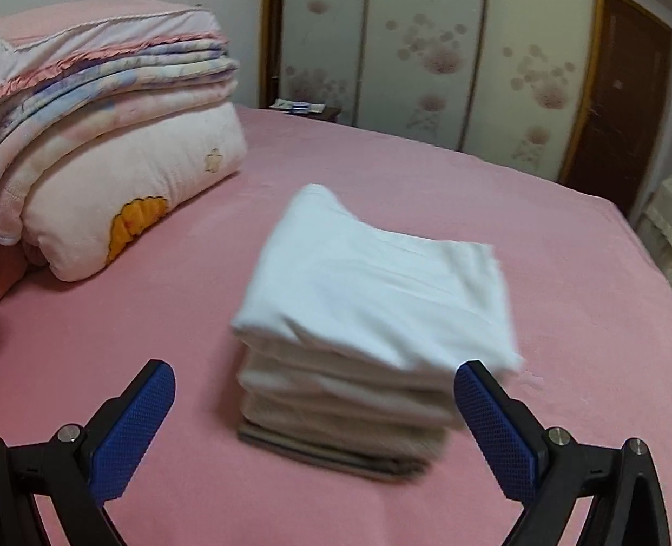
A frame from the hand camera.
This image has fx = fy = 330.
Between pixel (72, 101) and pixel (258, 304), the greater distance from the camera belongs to pixel (72, 101).
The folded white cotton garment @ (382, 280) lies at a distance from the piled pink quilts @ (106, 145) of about 51 centimetres.
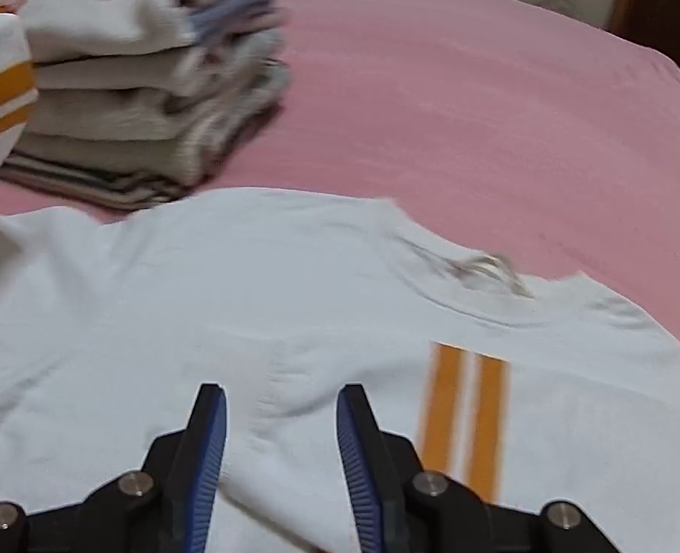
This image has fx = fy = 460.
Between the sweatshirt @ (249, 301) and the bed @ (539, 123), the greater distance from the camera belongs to the bed.
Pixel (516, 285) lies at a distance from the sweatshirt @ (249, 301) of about 19 centimetres.
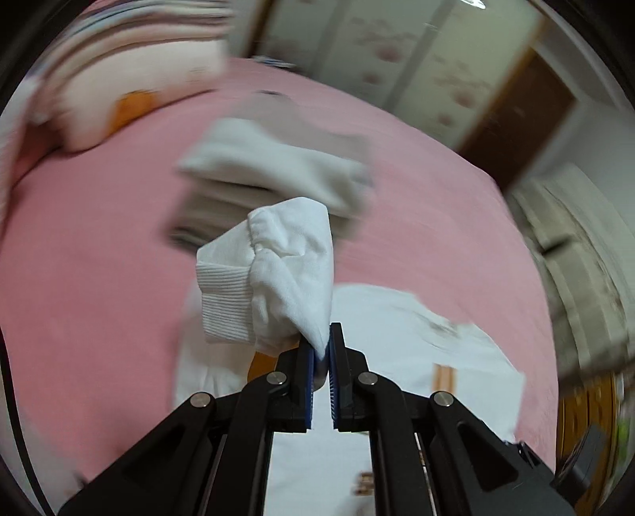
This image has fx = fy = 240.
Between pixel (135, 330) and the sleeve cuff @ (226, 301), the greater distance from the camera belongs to pixel (135, 330).
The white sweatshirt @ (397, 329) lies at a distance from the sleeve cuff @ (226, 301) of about 27 centimetres.
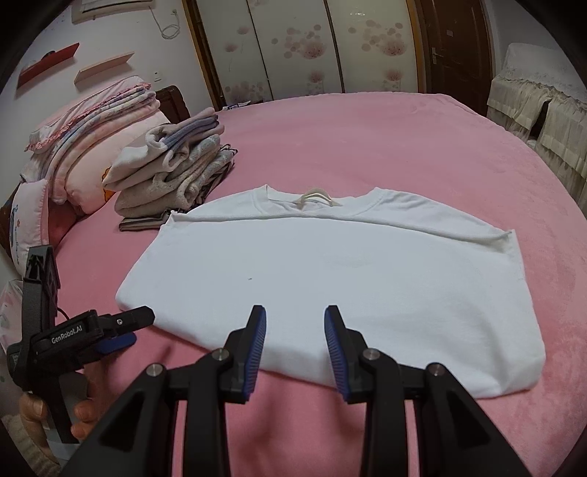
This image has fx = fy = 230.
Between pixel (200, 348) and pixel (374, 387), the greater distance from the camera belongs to pixel (200, 348).
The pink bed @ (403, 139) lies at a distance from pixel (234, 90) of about 222 centimetres.
